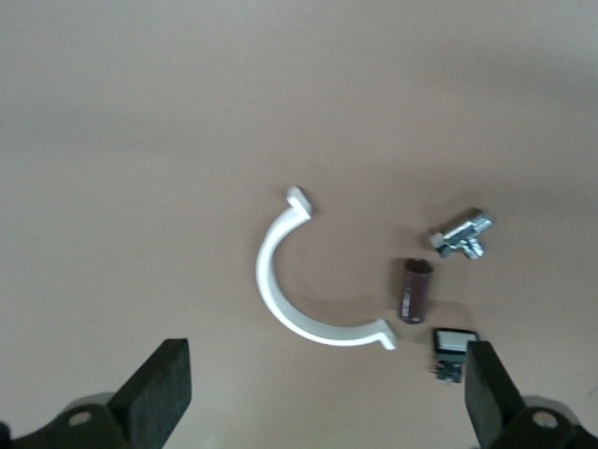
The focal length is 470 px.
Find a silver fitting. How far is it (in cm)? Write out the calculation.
Pixel: (458, 235)
Endpoints: (441, 256), (491, 220)
Size in the image = sqrt((491 - 441)^2 + (256 - 220)^2) = 62 px
True size ≈ 5.9 cm
Distance from the camera = focal length * true size / size in the image = 470 * 5.9 / 62 = 44.7 cm
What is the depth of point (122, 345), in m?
0.537
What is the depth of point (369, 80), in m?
0.417
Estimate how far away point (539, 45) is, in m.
0.401
